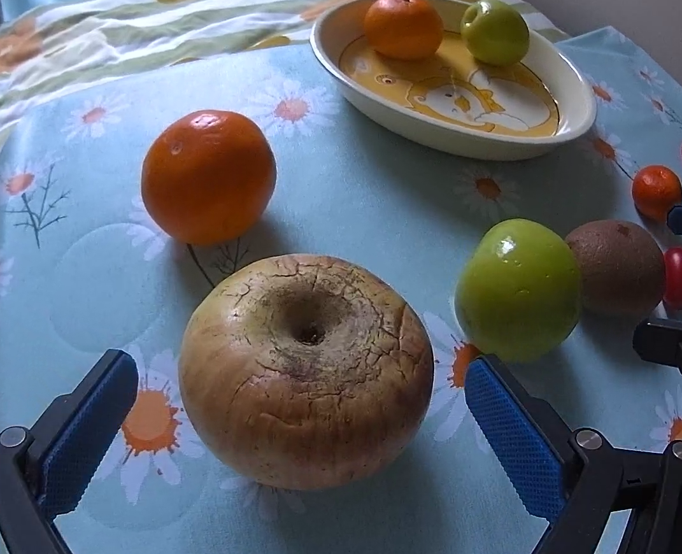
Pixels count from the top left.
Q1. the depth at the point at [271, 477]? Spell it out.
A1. Four inches.

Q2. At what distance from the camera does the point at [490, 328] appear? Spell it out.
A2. Five inches.

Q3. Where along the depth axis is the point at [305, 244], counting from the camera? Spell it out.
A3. Seven inches.

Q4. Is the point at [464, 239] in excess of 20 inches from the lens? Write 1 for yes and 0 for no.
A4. 0

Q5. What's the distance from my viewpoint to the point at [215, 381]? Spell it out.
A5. Three inches.

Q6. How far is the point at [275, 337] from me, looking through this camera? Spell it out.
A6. Four inches.

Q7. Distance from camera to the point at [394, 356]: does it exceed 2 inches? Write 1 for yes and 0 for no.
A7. 1

